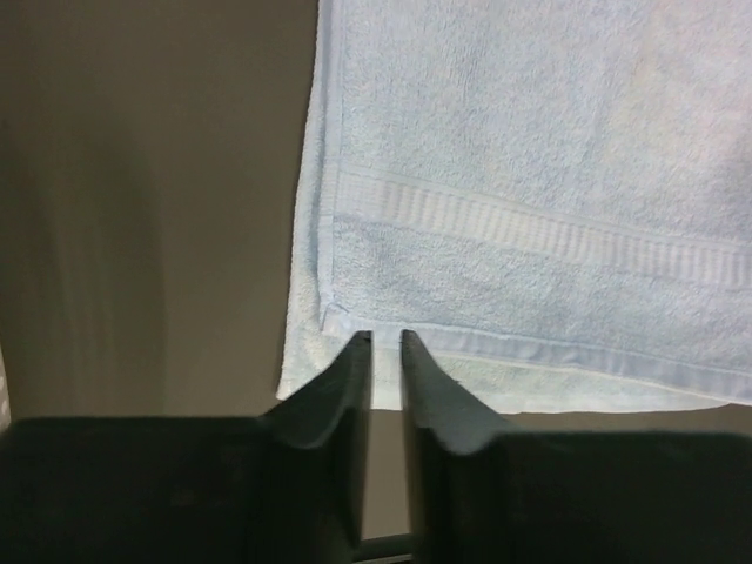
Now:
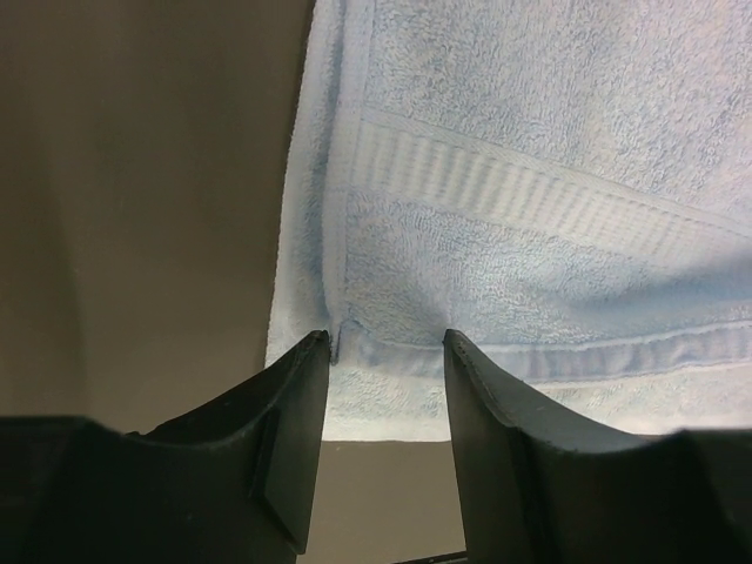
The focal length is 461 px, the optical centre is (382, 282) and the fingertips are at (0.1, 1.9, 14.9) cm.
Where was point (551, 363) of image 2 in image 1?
[480, 344]
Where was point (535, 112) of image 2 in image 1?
[448, 158]
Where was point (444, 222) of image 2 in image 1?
[401, 234]
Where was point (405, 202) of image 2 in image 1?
[373, 222]
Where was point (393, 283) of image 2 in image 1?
[363, 275]
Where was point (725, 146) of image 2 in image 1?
[592, 174]
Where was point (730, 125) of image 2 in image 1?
[592, 160]
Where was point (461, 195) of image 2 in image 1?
[410, 215]
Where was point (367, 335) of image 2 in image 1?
[346, 314]
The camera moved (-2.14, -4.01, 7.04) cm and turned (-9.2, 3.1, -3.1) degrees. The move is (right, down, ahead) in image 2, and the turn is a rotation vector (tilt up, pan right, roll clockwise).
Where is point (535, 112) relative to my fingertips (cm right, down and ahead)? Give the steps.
Match in image 1: (448, 158)
Lens distortion: small
Corrected for the turn = (448, 158) rotated by (9.2, -3.1, 3.1) degrees = (435, 79)
Disparity in x = 435 - 535 = -100 px
Pixels from centre = 435 - 382 = 53 px
Depth = (focal length * move right - pixels from centre * move ahead) / disparity = (461 * (-2.14) - 53 * 7.04) / (-100) = (-986.54 - 373.12) / (-100) = -1359.66 / (-100) = 13.6 cm
Right of the camera = (x - centre x) * depth / focal length = (535 - 382) * 13.6 / 461 = 4.5 cm
Down from the camera = (y - centre y) * depth / focal length = (112 - 282) * 13.6 / 461 = -5.0 cm
Offset = (right, down, depth) - fingertips = (4.5, -5.0, 13.6) - (0.1, 1.9, 14.9) = (4.4, -6.9, -1.3) cm
If I closed now, would that point be between the fingertips? no
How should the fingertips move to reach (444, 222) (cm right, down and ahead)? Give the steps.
Match in image 1: (401, 234)
Lens distortion: small
Corrected for the turn = (401, 234) rotated by (9.2, -3.1, 3.1) degrees = (381, 158)
Disparity in y = 158 - 222 = -64 px
Pixels from centre = 158 - 282 = -124 px
Depth = (focal length * move down - pixels from centre * move ahead) / disparity = (461 * (-4.01) - (-124) * 7.04) / (-64) = (-1848.61 - (-872.96)) / (-64) = -975.65 / (-64) = 15.2 cm
Right of the camera = (x - centre x) * depth / focal length = (444 - 382) * 15.2 / 461 = 2.0 cm
Down from the camera = (y - centre y) * depth / focal length = (222 - 282) * 15.2 / 461 = -2.0 cm
Offset = (right, down, depth) - fingertips = (2.0, -2.0, 15.2) - (0.1, 1.9, 14.9) = (1.9, -3.9, 0.3) cm
If I closed now, would that point be between the fingertips? no
